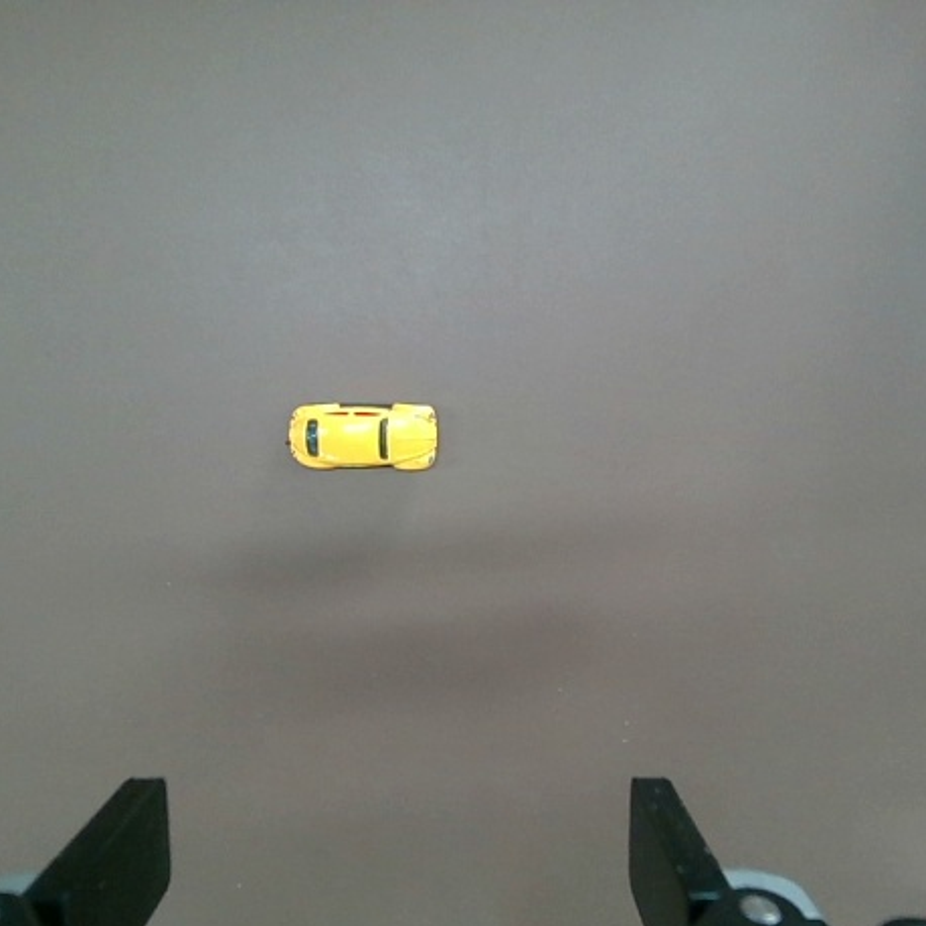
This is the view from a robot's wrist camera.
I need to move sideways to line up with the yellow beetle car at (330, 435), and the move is 3 in to the left.
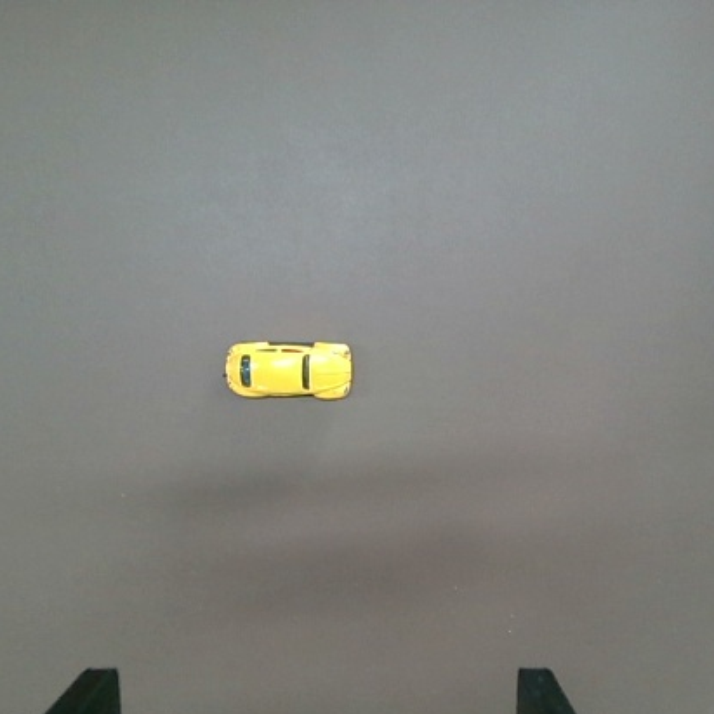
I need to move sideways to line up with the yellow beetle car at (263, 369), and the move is 3 in to the left.
